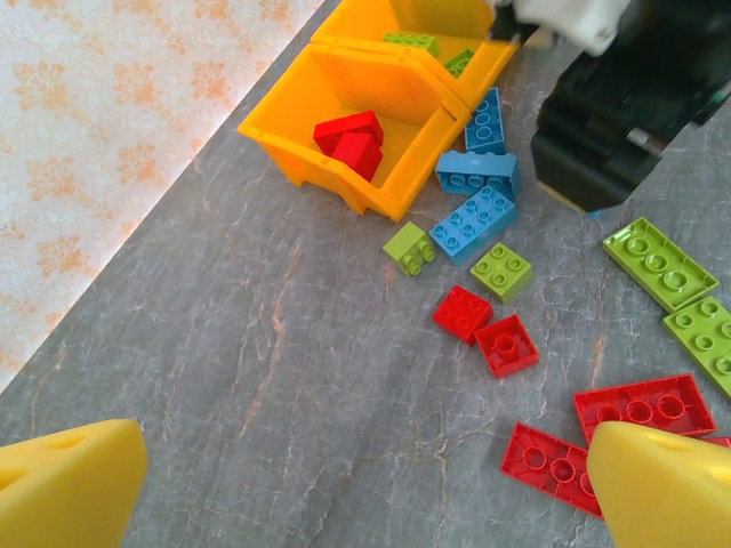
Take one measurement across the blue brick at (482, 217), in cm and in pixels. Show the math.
Actual size: about 6.3 cm
Edge pixels: (443, 249), (507, 198)
Size in the image = sqrt((507 - 443)^2 + (249 - 198)^2) = 82 px
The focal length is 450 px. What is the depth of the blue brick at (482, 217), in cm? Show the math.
Depth = focal length * actual size / size in the image = 450 * 6.3 / 82 = 34.6 cm
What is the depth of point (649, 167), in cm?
22.5
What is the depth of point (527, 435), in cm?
27.5
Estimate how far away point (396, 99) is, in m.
0.427
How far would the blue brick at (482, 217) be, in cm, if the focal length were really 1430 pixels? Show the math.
Depth = focal length * actual size / size in the image = 1430 * 6.3 / 82 = 109.9 cm
